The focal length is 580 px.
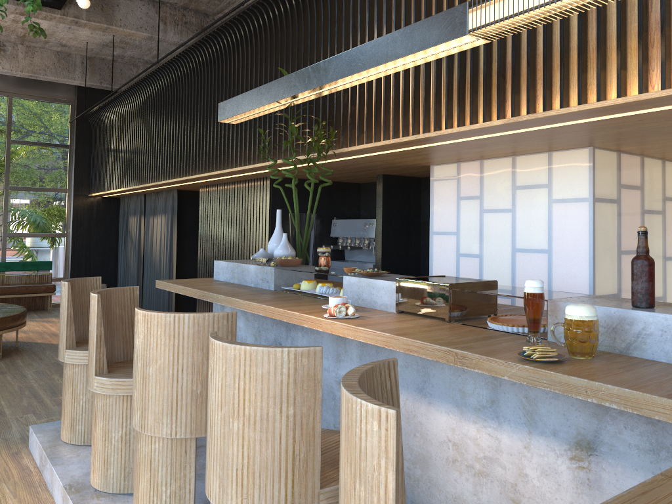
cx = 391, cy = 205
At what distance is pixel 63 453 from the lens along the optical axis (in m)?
3.35

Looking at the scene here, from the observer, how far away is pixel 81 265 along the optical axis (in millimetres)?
10643

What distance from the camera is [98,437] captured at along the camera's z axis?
2.91 m

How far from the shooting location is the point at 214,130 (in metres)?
6.33

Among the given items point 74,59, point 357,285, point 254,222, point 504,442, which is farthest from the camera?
point 74,59

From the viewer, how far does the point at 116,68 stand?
10.5m

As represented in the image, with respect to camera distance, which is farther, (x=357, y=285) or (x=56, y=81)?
(x=56, y=81)

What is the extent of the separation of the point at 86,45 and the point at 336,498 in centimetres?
972

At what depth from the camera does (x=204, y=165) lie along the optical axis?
6.45m

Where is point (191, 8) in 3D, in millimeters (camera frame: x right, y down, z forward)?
(-2725, -2679, 7940)

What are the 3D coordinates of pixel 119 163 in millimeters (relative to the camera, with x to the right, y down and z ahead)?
(-4338, -675, 9296)

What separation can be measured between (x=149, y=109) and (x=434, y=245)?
5.17m

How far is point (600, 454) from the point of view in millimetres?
1982

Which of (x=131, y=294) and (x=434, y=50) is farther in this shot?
(x=131, y=294)

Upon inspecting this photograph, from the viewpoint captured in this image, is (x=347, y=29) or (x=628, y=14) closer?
(x=628, y=14)

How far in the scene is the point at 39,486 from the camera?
3.25 m

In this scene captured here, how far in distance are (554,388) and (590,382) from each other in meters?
0.12

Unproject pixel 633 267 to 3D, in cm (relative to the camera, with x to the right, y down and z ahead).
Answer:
(82, 21, 198)

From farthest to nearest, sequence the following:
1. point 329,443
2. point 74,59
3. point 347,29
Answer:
point 74,59
point 347,29
point 329,443

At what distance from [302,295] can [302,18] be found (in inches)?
98.2

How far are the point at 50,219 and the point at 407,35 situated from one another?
32.7 feet

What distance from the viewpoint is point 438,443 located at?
2591 mm

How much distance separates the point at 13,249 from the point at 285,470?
10.6m
